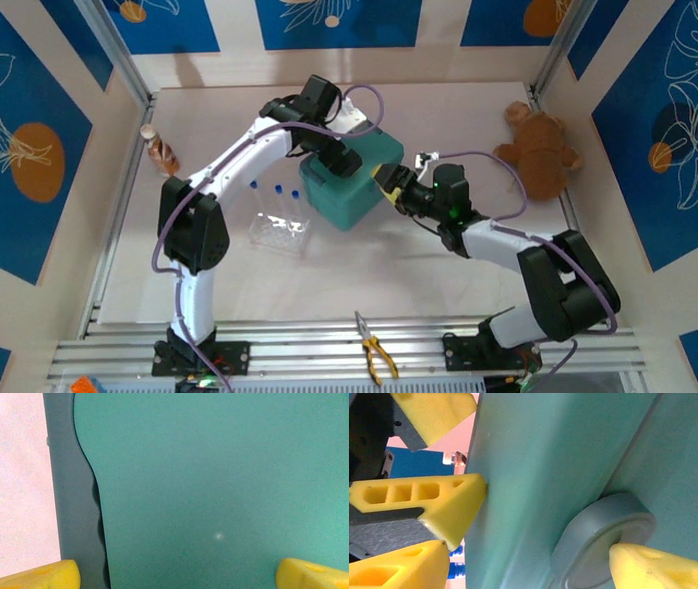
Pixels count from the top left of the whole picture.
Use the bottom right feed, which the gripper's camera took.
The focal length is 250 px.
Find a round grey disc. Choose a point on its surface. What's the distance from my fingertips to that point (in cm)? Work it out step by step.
Where the fingertips would meet: at (532, 553), depth ≈ 9.4 cm
Round grey disc: at (606, 534), depth ≈ 8.2 cm
Ahead = object depth - fingertip depth = 8.2 - 9.4 = -1.2 cm
Right of the fingertips ≈ 2.4 cm
Down from the fingertips ≈ -1.1 cm
Total distance = √(ahead² + right² + down²) = √((-1.2)² + 2.4² + (-1.1)²) = 2.9 cm
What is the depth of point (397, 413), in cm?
19.4
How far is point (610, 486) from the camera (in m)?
0.088
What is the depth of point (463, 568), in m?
0.239
